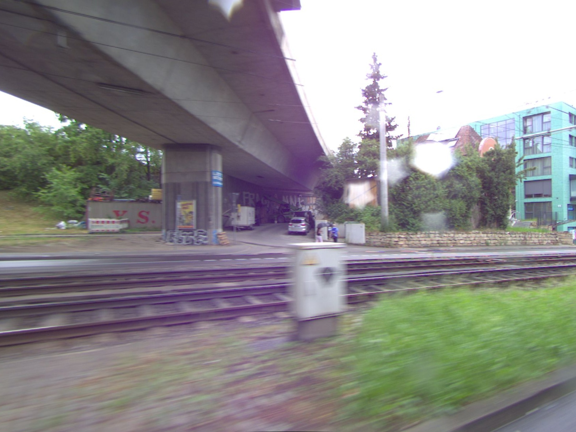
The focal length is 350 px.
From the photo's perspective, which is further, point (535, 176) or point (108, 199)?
point (535, 176)

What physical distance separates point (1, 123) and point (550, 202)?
68461 mm

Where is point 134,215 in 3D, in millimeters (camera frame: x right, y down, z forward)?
(-14414, -23, 33537)

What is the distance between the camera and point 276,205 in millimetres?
56160

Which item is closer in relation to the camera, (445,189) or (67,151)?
(445,189)

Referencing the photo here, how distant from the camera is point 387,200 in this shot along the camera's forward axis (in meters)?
30.1

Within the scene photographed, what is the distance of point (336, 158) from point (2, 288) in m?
31.7

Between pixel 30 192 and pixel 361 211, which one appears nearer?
pixel 361 211

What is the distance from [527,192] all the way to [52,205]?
186 feet

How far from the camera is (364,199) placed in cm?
3386

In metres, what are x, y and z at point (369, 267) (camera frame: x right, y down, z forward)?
(2.58, 1.57, 11.16)

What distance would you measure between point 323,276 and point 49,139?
49.5 metres

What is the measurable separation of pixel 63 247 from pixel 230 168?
2080 cm

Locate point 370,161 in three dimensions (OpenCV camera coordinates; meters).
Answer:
(8.11, -5.18, 34.74)

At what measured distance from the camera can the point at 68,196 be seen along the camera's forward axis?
112 ft

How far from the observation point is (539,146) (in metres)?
47.8

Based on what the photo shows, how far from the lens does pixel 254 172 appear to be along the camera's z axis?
135ft

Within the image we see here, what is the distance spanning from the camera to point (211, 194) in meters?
23.7

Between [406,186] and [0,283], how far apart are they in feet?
89.7

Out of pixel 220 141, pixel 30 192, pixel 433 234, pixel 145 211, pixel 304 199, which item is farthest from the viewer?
pixel 304 199

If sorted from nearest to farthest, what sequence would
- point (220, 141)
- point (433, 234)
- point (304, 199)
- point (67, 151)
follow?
point (220, 141) < point (433, 234) < point (67, 151) < point (304, 199)

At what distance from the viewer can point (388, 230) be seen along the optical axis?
1078 inches

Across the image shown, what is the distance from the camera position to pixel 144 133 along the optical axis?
855 inches
